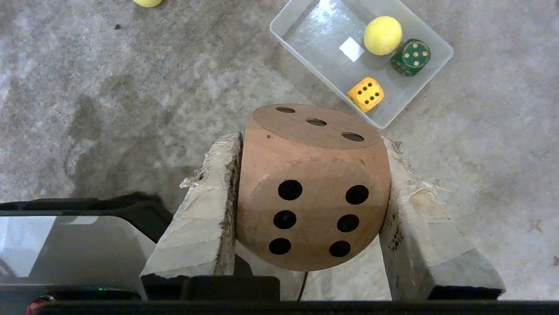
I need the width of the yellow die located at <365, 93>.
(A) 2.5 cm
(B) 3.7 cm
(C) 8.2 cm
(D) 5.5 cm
(D) 5.5 cm
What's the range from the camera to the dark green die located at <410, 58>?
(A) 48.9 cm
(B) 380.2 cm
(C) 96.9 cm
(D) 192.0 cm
(A) 48.9 cm
